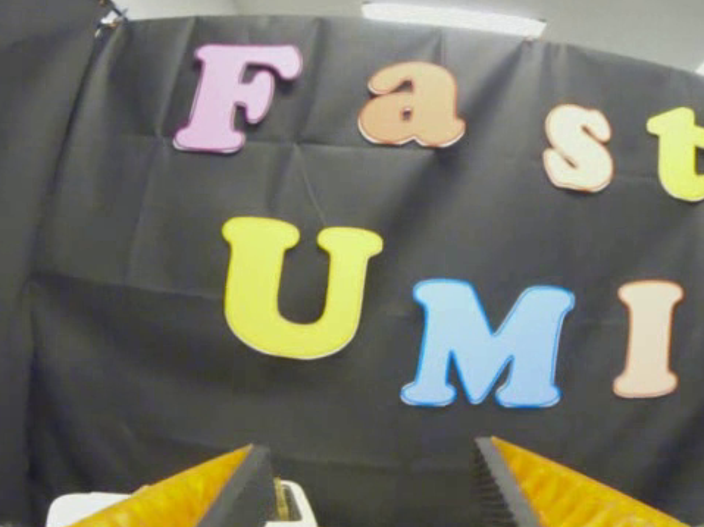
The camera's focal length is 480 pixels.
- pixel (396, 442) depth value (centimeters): 100.1
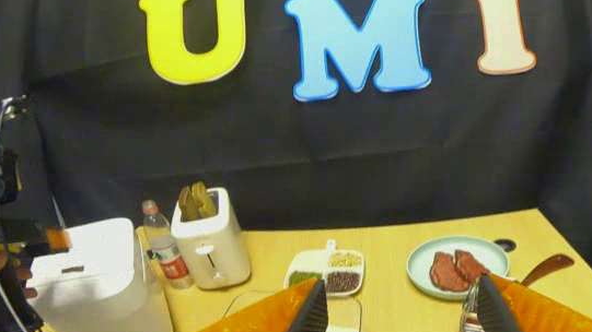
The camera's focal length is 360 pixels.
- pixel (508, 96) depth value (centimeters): 75.9
